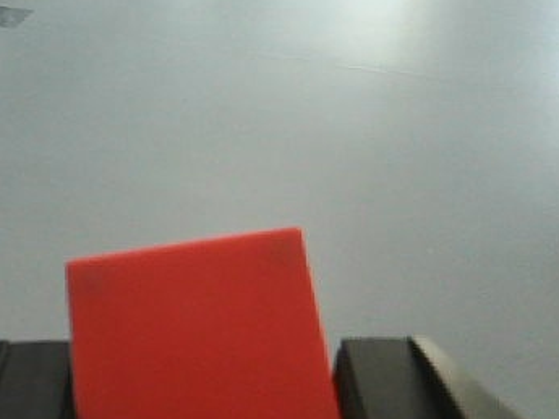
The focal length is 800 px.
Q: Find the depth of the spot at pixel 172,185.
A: 1.79m
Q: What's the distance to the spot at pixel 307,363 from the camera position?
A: 0.11m
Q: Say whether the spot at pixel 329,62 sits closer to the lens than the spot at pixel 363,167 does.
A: no
